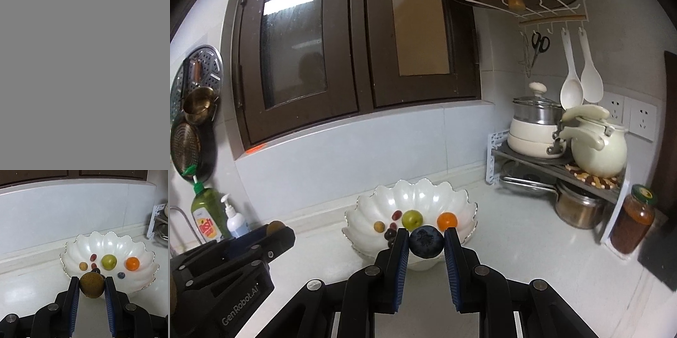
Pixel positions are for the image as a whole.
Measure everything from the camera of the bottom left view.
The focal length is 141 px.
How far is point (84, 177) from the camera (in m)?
0.457
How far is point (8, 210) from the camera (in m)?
0.329
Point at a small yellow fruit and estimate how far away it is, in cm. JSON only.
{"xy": [83, 266], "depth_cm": 41.4}
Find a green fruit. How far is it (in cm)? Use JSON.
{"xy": [108, 262], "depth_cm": 40.8}
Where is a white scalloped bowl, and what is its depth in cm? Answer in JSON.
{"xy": [139, 249], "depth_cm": 45.6}
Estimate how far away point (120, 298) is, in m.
0.087
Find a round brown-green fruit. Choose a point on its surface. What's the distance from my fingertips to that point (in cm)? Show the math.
Where the fingertips would meet: at (91, 281), depth ≈ 13.1 cm
Round brown-green fruit: at (92, 285), depth ≈ 11.0 cm
Ahead = object depth - fingertip depth = 11.0 - 13.1 = -2.1 cm
Right of the fingertips ≈ 0.0 cm
Down from the fingertips ≈ -0.1 cm
Distance = √(ahead² + right² + down²) = √((-2.1)² + 0.0² + (-0.1)²) = 2.1 cm
